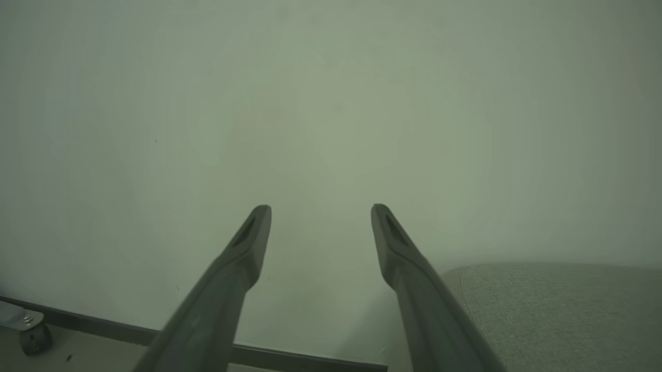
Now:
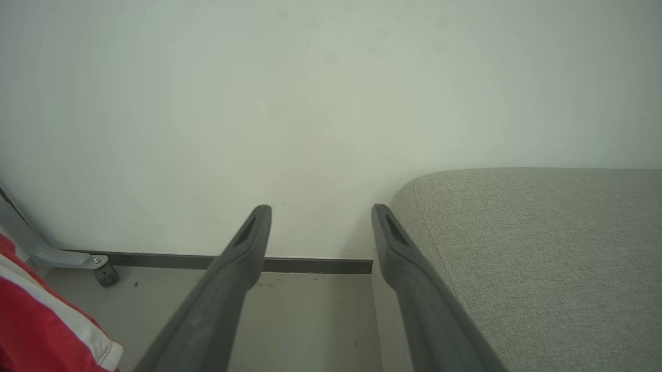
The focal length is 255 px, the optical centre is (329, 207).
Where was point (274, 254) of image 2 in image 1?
[248, 341]
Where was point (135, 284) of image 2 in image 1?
[68, 357]
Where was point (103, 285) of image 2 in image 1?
[28, 354]
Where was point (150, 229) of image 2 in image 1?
[98, 289]
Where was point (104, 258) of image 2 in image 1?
[38, 317]
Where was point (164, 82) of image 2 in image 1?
[134, 112]
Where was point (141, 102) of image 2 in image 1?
[104, 133]
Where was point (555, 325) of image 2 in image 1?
out of view
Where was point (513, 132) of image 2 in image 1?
[592, 218]
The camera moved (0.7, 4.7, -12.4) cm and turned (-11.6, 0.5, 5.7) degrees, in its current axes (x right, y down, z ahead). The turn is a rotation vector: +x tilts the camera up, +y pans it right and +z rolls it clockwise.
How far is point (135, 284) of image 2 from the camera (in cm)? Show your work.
Same point in image 1: (68, 357)
Lens distortion: too large to triangulate
Depth ≈ 63.9 cm
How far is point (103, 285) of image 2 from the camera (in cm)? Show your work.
Same point in image 1: (28, 354)
Lens distortion: too large to triangulate
Depth ≈ 62.7 cm
